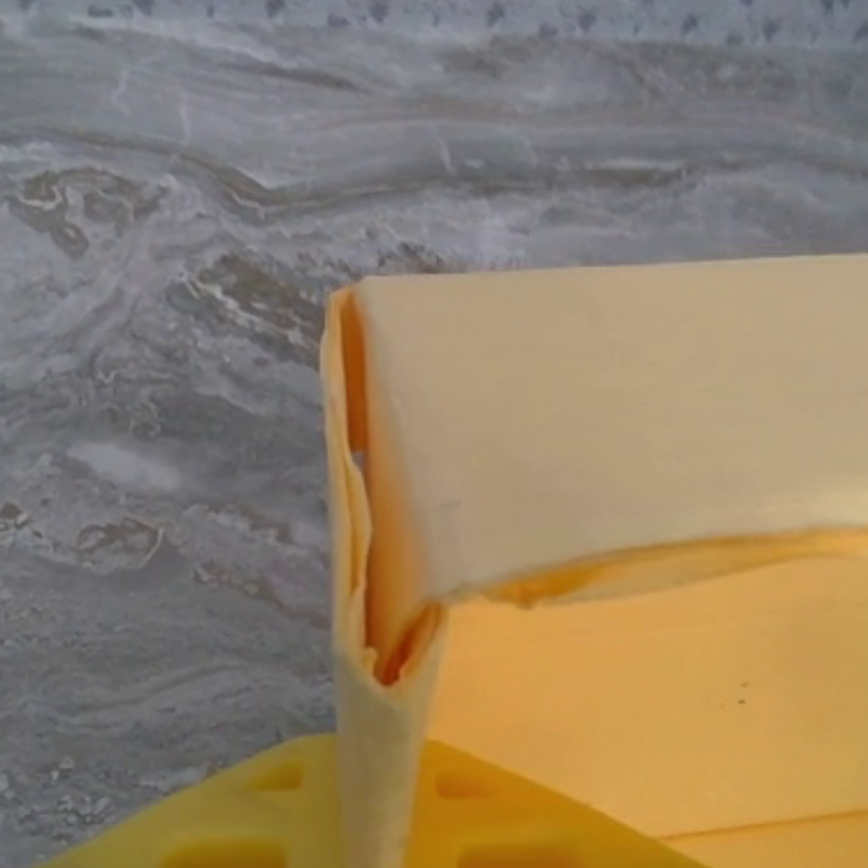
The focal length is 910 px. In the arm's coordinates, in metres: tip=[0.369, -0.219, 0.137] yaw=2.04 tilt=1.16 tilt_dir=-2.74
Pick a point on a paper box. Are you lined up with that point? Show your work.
Paper box: pixel (718, 453)
Where the gripper would land if lowered straight down: (369, 796)
Offset right in the picture ≈ 0.015 m
Offset up in the picture ≈ 0.006 m
Picture right, in the arm's axes = (cos(yaw), sin(yaw)) = (cos(2.04), sin(2.04)) = (-0.452, 0.892)
Picture up, in the arm's axes = (-sin(yaw), cos(yaw)) = (-0.892, -0.452)
Move = offset right · picture right + offset up · picture up = 0.015 · (-0.452, 0.892) + 0.006 · (-0.892, -0.452) = (-0.012, 0.011) m
Target = tip + move = (0.369, -0.219) + (-0.012, 0.011) = (0.357, -0.208) m
Length of the move = √((-0.012)² + 0.011²) = 0.016 m
Lined up (within 0.02 m)? 0.016 < 0.02, so yes
